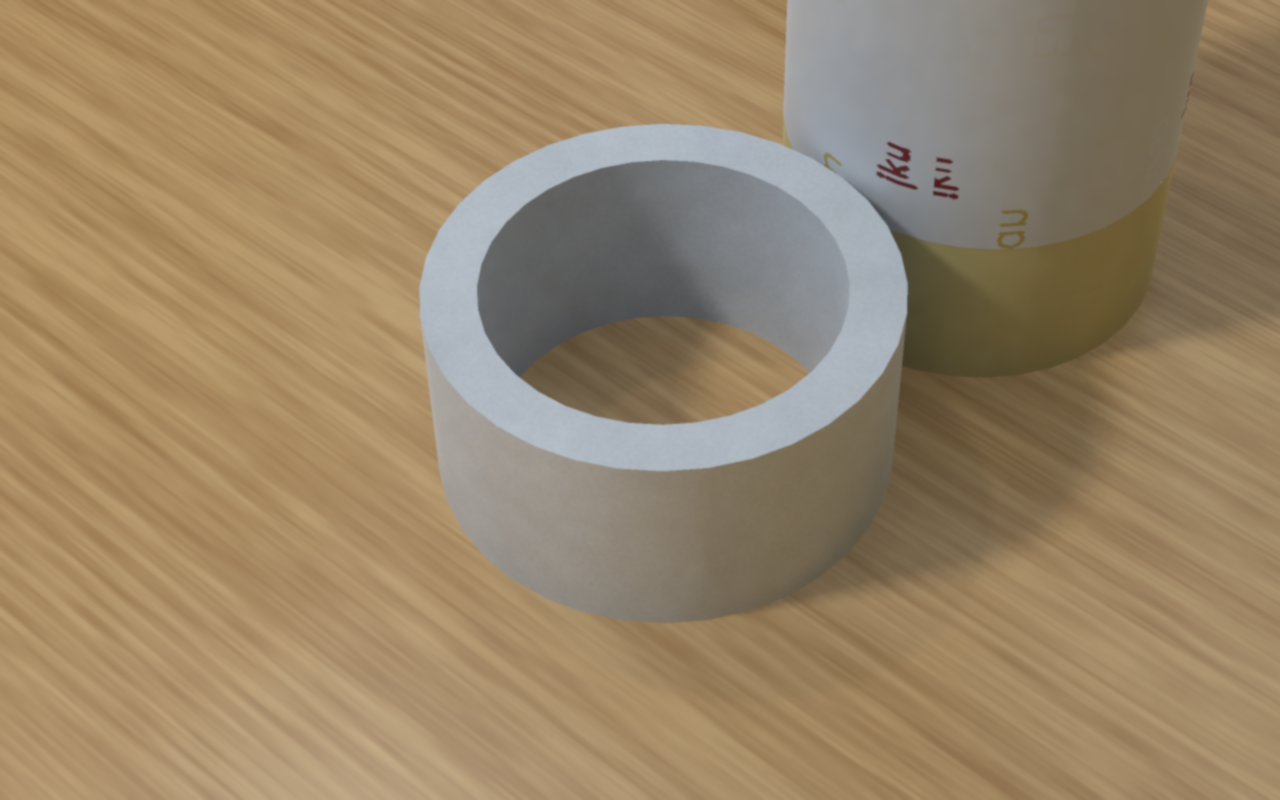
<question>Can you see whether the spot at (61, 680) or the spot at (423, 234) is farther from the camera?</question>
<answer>spot at (423, 234)</answer>
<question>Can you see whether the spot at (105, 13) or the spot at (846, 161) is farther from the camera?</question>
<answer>spot at (105, 13)</answer>
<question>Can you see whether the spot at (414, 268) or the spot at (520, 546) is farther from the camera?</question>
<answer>spot at (414, 268)</answer>
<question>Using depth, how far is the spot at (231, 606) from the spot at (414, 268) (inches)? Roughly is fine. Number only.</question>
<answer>4</answer>
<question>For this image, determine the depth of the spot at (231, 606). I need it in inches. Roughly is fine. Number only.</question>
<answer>19</answer>
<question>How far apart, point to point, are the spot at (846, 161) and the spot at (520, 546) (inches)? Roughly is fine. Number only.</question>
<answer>4</answer>
